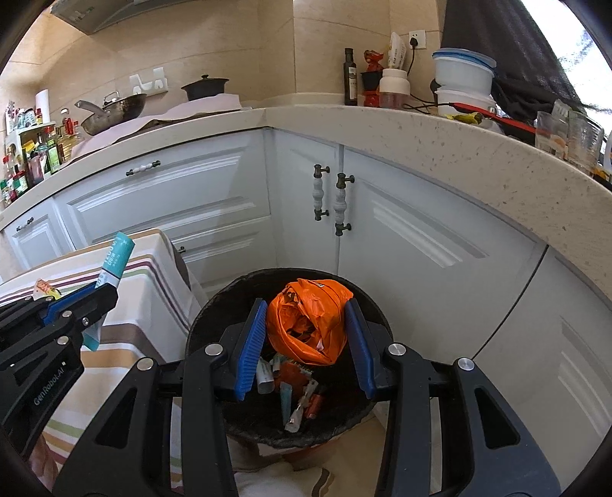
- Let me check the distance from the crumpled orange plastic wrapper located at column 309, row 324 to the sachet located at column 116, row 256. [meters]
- Best guess: 0.140m.
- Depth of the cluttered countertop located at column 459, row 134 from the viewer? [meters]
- It's 0.152m away.
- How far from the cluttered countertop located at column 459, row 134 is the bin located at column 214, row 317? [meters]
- Best guess: 0.378m.
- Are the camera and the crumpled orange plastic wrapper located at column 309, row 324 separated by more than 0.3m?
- No
